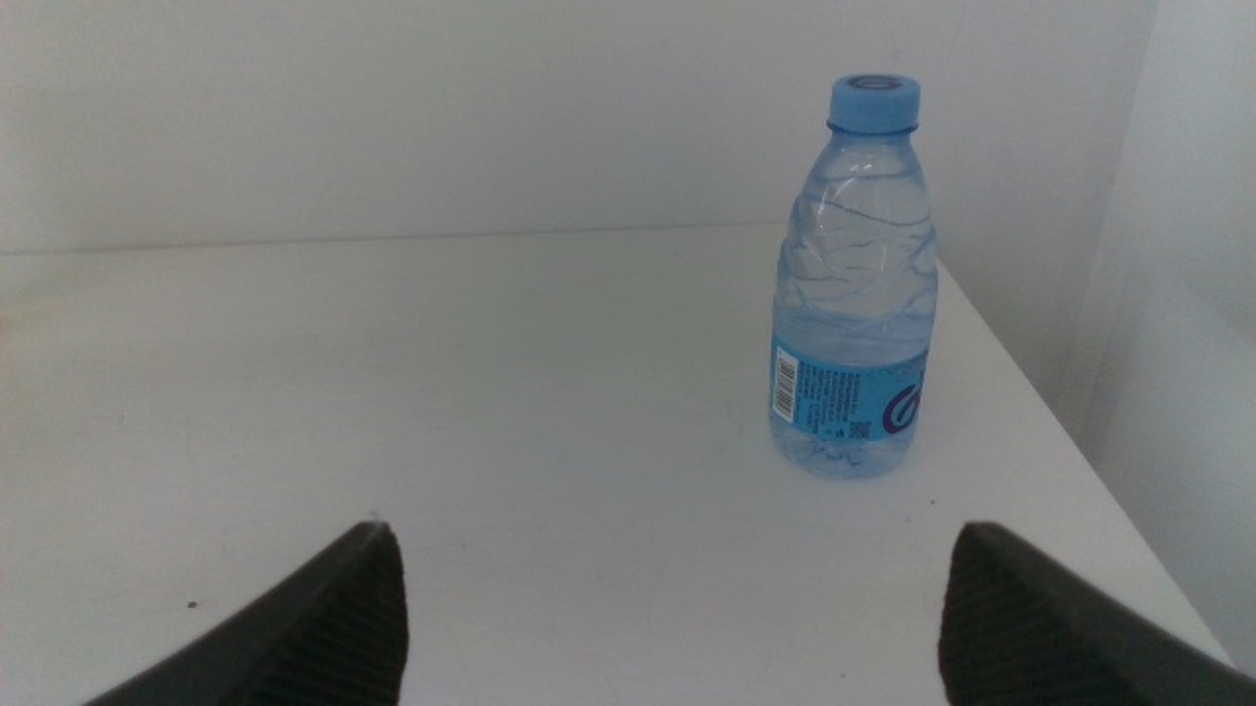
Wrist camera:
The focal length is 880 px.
Going by the picture, should the blue cap near (874, 106) be shifted right or left to make it more off-centre?
a: left
b: right
b
If the hand sits mid-frame, which side of it, right or left, has less room to spare because of the bottle near (856, 265)?
a: left
b: right
b
If someone assumed the blue cap near (874, 106) was exactly as large as the bottle near (856, 265), would they overestimate or underestimate the size of the blue cap near (874, 106)?
a: underestimate
b: overestimate
b
Ranked by vertical place in the image, with rank 1 nearest the top edge, which of the blue cap near (874, 106) or the bottle near (856, 265) has the higher-numbered rank?
a: the blue cap
b: the bottle
b
Is it a mistake to think the bottle near (856, 265) is smaller in real life than the blue cap near (874, 106)?
a: no
b: yes
b
